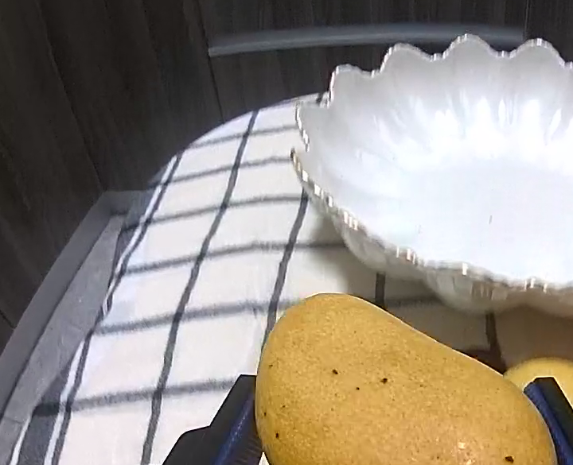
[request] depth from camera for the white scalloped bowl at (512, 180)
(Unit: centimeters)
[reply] It's 32.9 centimeters away.
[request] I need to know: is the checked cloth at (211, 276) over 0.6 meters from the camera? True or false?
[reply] False.
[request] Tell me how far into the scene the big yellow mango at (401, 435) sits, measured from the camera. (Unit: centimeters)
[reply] Its depth is about 8.0 centimeters.
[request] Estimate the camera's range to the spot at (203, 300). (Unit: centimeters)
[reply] Looks like 29.8 centimeters.
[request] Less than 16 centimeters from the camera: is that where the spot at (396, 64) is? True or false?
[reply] False.
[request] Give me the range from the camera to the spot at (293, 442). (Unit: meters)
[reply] About 0.090 meters.
